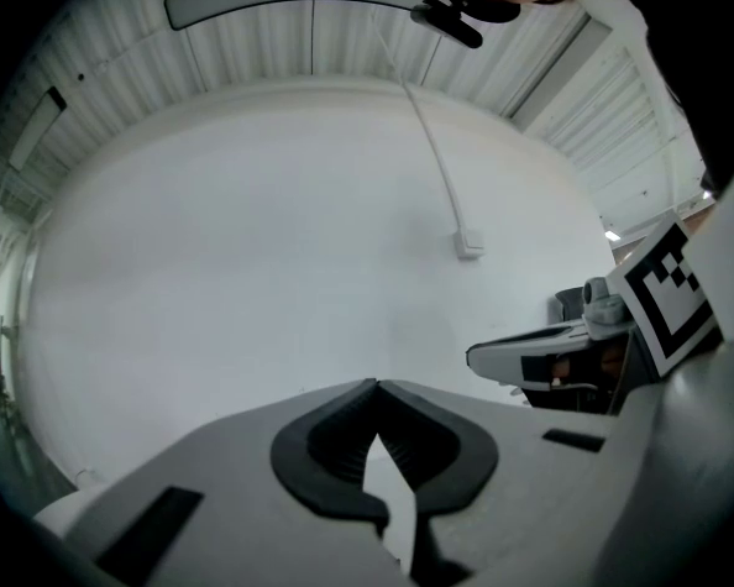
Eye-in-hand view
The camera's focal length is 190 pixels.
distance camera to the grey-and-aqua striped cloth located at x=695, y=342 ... No grey-and-aqua striped cloth visible.
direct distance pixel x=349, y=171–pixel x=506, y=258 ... 26.1 in.
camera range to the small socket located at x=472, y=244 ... 21.2 in.
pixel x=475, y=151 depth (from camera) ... 29.1 in.
